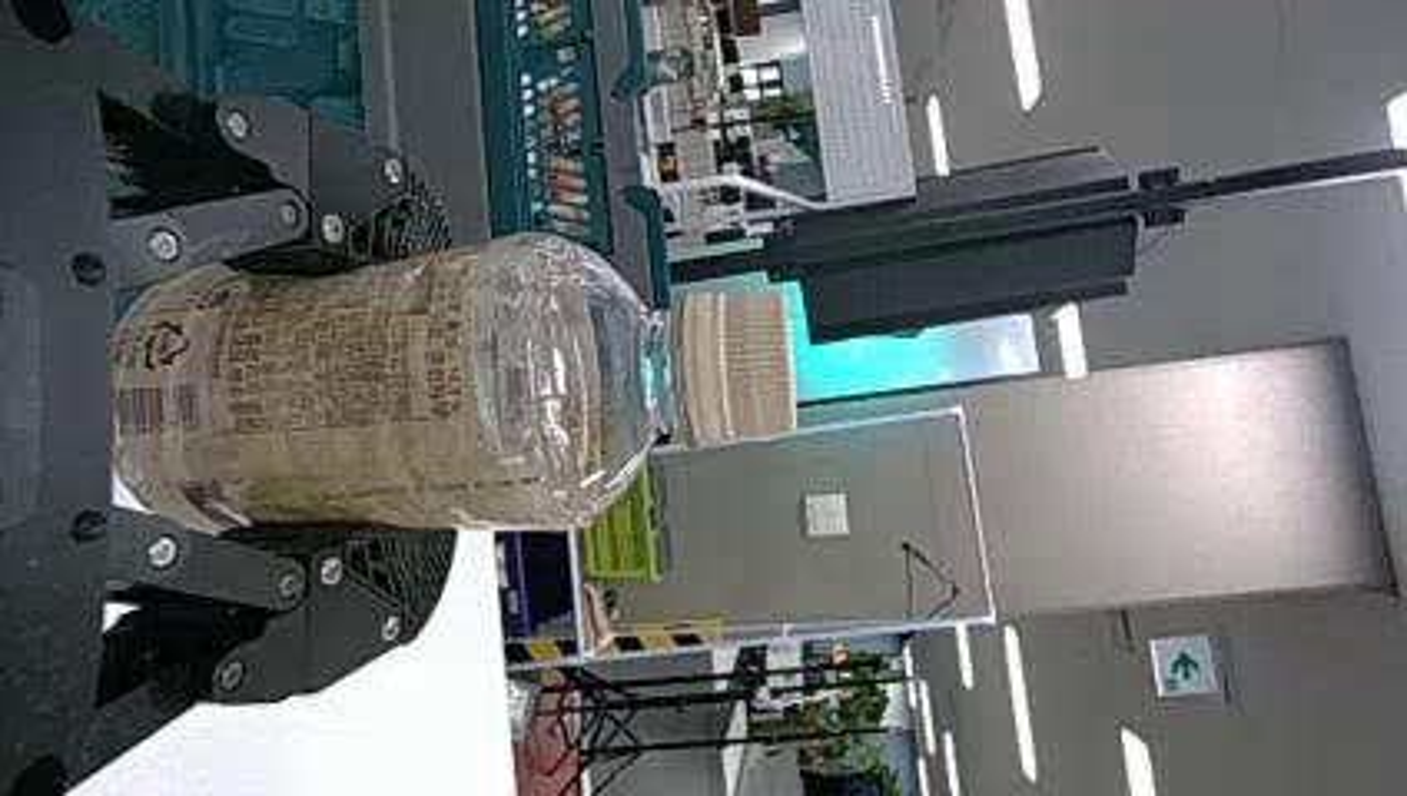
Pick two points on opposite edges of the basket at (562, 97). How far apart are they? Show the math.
Real size ≈ 9.3 cm
Opposite edges: (486, 132), (598, 122)
Size in pixels = √((598 - 486)² + (132 - 122)²) = 112 px
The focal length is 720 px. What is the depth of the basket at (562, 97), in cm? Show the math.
Depth = focal length × real size / size in pixels = 720 × 9.3 / 112 = 59.8 cm
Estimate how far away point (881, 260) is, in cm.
153.9
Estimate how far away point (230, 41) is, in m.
0.510
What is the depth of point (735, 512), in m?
2.260
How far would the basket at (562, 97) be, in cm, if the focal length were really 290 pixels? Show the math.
Depth = focal length × real size / size in pixels = 290 × 9.3 / 112 = 24.1 cm
